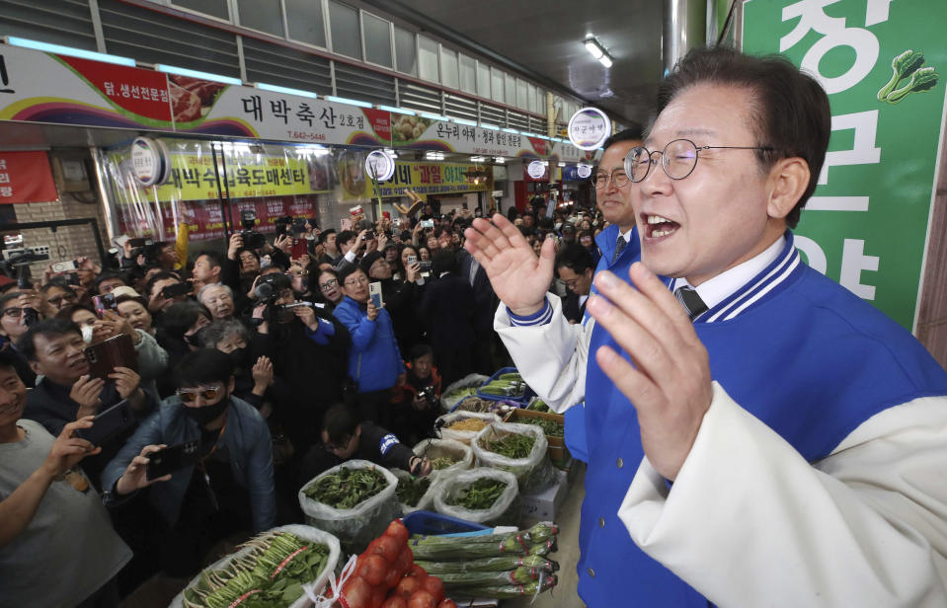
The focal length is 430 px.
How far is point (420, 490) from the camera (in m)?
2.65
